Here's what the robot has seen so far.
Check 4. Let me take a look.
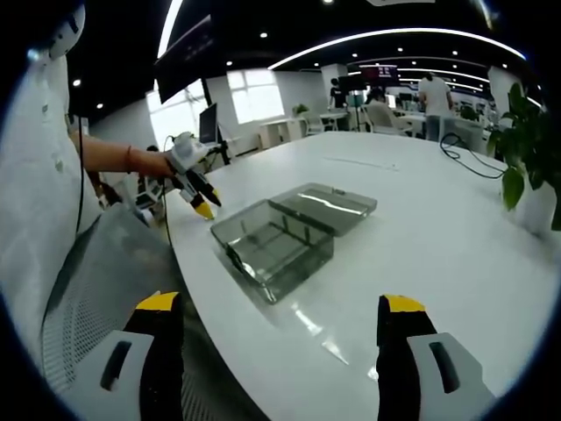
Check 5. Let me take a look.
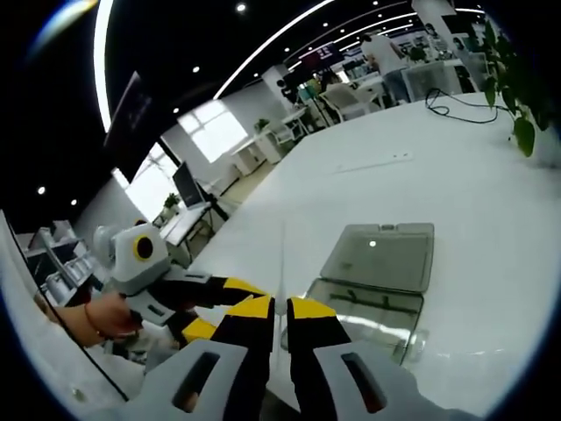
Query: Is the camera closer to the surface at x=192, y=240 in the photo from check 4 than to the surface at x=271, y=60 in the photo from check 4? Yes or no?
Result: Yes
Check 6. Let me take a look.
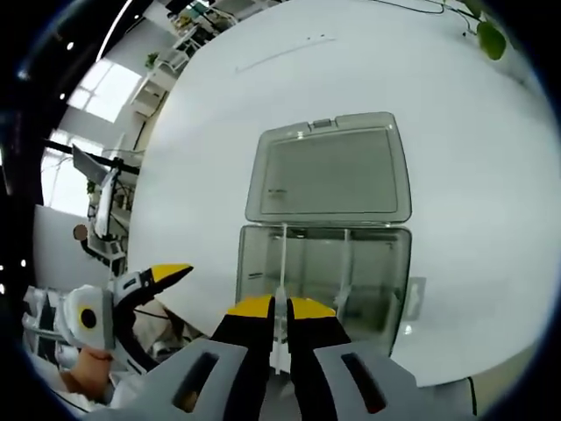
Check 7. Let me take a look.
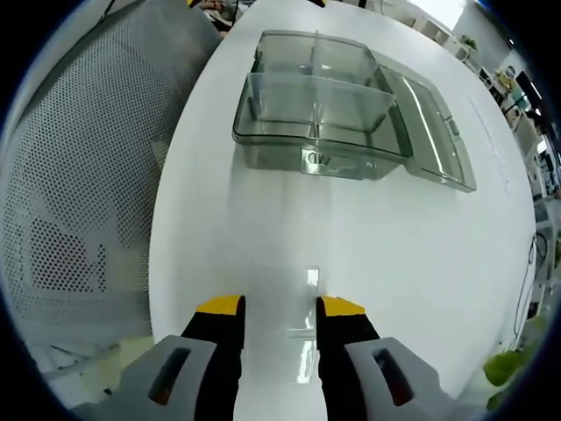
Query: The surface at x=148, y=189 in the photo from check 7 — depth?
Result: About 14.5 cm
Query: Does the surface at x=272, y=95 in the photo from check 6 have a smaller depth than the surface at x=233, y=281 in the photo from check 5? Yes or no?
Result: No
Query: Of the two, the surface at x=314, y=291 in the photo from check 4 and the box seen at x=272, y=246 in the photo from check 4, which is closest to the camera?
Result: The surface at x=314, y=291 in the photo from check 4
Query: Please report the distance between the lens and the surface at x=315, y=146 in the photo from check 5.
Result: About 91.6 cm
